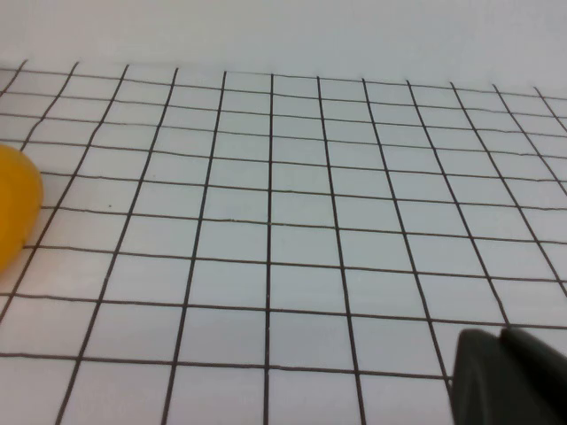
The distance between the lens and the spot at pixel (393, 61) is 19.6 in.
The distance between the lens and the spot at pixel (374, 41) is 19.1 in.
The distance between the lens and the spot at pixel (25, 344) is 10.0 in.
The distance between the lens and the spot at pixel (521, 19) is 18.8 in.
